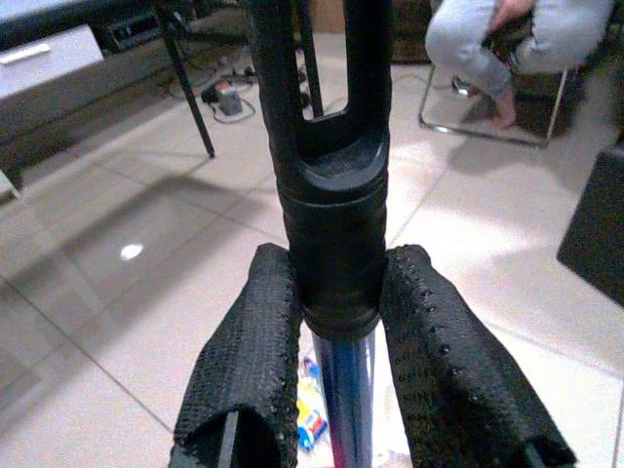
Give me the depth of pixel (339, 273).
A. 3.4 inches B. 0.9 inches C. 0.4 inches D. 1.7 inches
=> A. 3.4 inches
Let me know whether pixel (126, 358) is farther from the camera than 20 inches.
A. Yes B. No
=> A. Yes
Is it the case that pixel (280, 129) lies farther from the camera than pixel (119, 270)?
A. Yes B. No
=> B. No
